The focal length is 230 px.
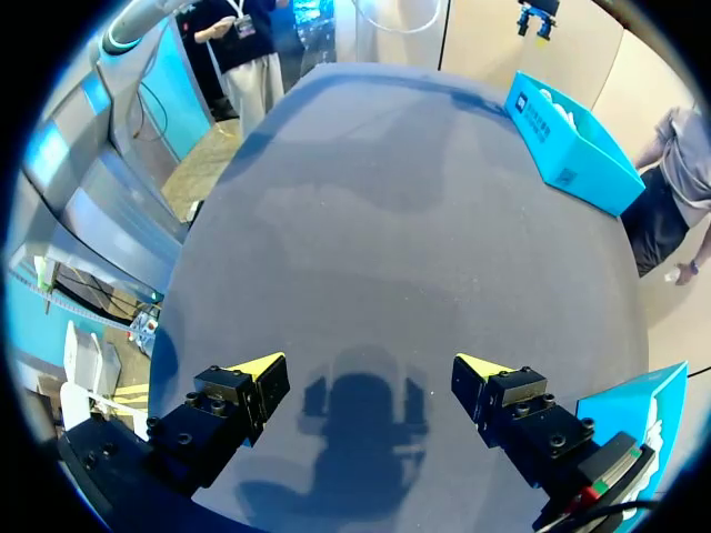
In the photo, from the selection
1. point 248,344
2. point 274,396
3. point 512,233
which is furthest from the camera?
point 512,233

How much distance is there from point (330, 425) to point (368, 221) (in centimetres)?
25.6

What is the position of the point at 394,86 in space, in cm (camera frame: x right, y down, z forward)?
(6.7, -52.7, 50.0)

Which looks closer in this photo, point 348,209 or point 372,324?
point 372,324

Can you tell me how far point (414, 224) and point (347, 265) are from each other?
0.351 feet

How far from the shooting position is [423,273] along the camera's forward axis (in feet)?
0.915

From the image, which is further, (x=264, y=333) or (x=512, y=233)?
(x=512, y=233)

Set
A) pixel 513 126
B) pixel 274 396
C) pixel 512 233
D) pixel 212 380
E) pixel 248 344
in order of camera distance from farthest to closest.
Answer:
1. pixel 513 126
2. pixel 512 233
3. pixel 248 344
4. pixel 274 396
5. pixel 212 380

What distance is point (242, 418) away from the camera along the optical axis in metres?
0.063

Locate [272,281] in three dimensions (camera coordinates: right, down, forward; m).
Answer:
(-0.123, 0.010, 0.274)

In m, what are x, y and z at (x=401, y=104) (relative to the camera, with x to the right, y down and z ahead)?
(0.072, -0.400, 0.447)

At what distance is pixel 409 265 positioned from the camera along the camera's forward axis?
28.3 cm

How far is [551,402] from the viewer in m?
0.056

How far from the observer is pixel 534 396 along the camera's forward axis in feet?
0.209

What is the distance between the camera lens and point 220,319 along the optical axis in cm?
25.2

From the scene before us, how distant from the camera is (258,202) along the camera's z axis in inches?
12.76

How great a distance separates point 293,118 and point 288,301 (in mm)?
424

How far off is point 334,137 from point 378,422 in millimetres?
460

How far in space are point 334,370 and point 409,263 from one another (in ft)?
0.501

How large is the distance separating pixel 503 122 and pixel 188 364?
2.687 feet

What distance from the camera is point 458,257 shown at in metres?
0.288

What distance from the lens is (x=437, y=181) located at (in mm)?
341

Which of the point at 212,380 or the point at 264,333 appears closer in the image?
the point at 212,380
